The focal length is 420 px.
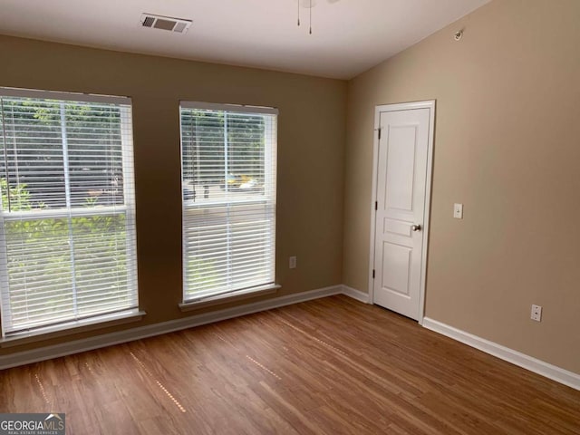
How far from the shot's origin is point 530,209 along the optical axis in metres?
3.10

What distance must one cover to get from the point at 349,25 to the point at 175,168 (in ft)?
5.92

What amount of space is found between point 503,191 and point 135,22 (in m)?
2.93

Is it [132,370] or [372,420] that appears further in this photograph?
[132,370]

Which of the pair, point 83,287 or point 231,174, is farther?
point 231,174

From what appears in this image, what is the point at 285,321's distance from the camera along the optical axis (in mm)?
4020

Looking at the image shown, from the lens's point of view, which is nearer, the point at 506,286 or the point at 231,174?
the point at 506,286

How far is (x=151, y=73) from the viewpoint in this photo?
3389 mm

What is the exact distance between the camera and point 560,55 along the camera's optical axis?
287cm

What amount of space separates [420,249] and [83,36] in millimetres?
3224

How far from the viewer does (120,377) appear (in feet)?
9.76

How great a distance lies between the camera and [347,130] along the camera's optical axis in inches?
182

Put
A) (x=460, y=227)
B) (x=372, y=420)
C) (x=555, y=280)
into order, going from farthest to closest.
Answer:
(x=460, y=227) → (x=555, y=280) → (x=372, y=420)

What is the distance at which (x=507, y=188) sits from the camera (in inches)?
127

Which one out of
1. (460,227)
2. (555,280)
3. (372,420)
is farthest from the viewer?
(460,227)

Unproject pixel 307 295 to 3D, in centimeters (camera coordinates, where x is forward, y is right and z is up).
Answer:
(461, 19, -85)

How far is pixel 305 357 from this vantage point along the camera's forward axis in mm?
3316

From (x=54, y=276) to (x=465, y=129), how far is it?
135 inches

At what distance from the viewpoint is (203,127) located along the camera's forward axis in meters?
3.69

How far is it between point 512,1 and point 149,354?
12.5 feet

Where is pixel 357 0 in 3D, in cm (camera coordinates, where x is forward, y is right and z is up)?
(291, 46, 149)

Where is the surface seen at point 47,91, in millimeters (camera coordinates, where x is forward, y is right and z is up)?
(2994, -1709, 891)

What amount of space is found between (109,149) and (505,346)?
344 cm
